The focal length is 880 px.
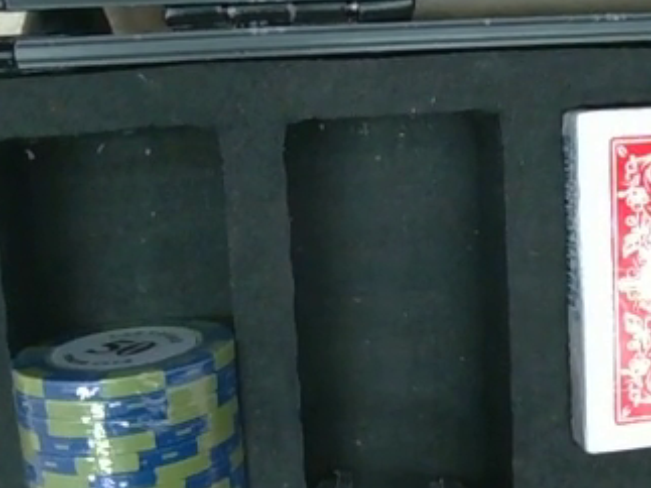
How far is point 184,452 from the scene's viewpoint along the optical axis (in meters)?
0.151

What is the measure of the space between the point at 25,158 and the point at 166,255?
32 mm

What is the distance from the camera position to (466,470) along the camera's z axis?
190 mm

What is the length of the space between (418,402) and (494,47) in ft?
0.252

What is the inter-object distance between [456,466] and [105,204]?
0.305 ft

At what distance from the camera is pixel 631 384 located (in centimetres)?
16.2

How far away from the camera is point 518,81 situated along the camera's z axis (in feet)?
0.524

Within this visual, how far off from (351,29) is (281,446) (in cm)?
7.8

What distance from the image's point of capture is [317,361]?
0.606 feet

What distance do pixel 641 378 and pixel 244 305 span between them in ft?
0.250

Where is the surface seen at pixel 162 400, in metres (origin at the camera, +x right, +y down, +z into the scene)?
(-0.027, 0.026, 0.148)

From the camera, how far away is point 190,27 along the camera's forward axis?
15.5 cm

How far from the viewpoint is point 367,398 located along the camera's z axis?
187 mm

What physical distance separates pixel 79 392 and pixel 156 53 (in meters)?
0.058

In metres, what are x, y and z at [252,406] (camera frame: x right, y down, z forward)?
(-0.013, 0.030, 0.164)

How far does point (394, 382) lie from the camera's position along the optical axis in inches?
7.37

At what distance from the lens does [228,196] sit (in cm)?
15.9

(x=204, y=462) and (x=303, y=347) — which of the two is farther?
(x=303, y=347)

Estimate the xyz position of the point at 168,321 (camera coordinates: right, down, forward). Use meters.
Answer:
(-0.032, 0.016, 0.183)

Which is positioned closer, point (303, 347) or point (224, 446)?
point (224, 446)
